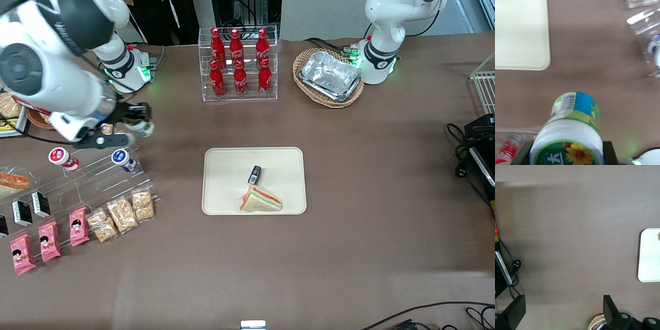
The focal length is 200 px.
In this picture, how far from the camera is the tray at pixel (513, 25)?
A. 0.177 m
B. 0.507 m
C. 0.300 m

B

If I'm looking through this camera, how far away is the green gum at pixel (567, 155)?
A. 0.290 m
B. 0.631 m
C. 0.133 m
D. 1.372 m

C

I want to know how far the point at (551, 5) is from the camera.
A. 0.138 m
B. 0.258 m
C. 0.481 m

C

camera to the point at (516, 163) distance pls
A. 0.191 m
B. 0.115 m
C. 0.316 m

B

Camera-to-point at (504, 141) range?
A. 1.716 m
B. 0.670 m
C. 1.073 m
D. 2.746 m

B

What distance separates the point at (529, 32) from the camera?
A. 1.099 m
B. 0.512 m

B

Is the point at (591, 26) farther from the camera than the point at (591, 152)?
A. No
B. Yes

B

